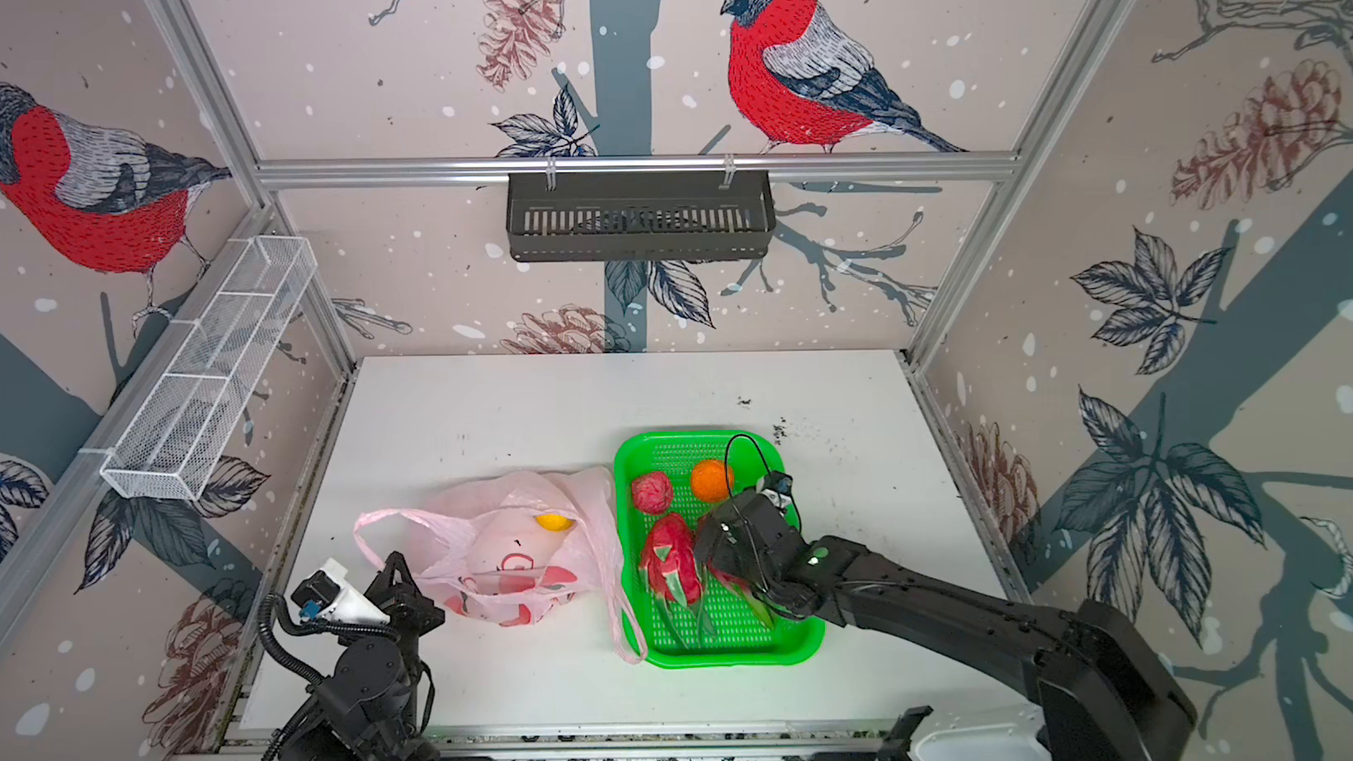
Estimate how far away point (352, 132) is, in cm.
93.9
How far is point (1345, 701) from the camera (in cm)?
53.9
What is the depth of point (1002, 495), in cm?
102.4
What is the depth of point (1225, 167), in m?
0.637
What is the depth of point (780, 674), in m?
0.840
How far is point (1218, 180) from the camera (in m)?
0.644
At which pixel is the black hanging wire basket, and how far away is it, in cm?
(584, 216), 110.3 cm
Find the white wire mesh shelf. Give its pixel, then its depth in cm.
(203, 374), 79.5 cm
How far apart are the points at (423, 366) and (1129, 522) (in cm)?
117.4
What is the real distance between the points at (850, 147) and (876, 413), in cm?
49.3
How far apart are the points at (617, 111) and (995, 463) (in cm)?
86.8
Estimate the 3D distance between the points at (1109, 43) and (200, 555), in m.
1.438
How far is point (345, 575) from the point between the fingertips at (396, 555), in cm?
10.4
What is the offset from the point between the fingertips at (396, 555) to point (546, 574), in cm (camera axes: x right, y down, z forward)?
17.0, 5.8, 12.9
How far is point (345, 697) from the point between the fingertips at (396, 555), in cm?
22.7
